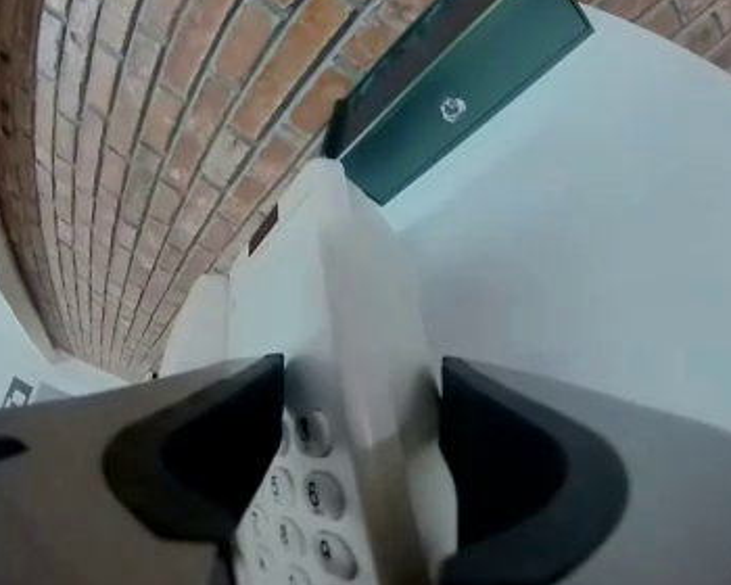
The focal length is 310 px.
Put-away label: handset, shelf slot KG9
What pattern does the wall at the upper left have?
It has rows of reddish-brown and pale bricks with visible joints between them.
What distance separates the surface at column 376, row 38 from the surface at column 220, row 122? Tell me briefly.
Estimated: 9.9 inches.
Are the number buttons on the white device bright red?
No, they are grey.
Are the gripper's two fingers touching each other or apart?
Apart
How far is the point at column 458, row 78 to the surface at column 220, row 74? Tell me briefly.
Around 12.3 inches, point to point.
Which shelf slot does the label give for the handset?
The label gives shelf slot KG9 for the handset.
